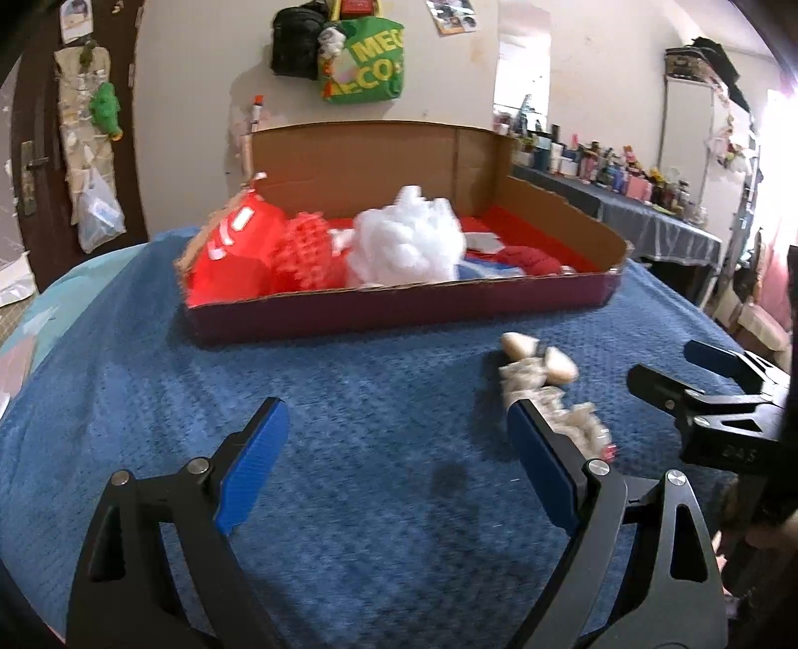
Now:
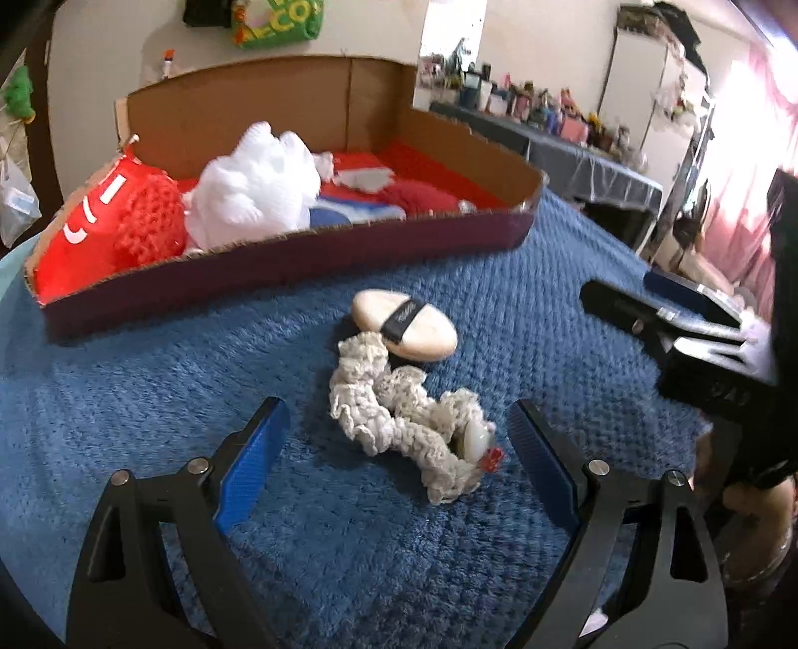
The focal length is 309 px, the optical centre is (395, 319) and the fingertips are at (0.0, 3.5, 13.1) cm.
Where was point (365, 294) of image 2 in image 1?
[509, 334]
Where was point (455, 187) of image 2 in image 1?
[553, 252]
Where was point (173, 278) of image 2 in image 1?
[348, 304]
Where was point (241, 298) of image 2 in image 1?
[397, 330]
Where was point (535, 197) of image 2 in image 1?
[622, 263]
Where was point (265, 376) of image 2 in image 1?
[431, 393]
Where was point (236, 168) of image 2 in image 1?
[400, 222]
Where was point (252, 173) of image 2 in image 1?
[415, 228]
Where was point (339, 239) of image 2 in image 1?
[491, 289]
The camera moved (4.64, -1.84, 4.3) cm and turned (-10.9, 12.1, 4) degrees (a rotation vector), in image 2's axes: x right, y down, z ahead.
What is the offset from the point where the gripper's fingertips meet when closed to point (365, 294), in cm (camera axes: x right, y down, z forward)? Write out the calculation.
In image 1: (509, 334)
Lens distortion: too large to triangulate
Estimated depth: about 14.9 cm
Right of the camera = (x - centre x) * depth / focal length = (365 - 395) * 14.9 / 309 = -1.4 cm
Down from the camera = (y - centre y) * depth / focal length = (294 - 319) * 14.9 / 309 = -1.2 cm
Offset = (right, down, depth) - fingertips = (-1.4, -1.2, 14.9) - (0.0, 3.5, 13.1) = (-1.4, -4.7, 1.8) cm
Would the fingertips close on that exact spot? no
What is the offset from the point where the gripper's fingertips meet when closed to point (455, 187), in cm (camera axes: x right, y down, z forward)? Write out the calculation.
In image 1: (553, 252)
Lens distortion: too large to triangulate
Estimated depth: about 27.7 cm
Right of the camera: about 5.8 cm
Down from the camera: about -12.7 cm
Offset = (right, down, depth) - fingertips = (5.8, -12.7, 27.7) - (0.0, 3.5, 13.1) = (5.8, -16.2, 14.6) cm
Would the fingertips close on that exact spot? no
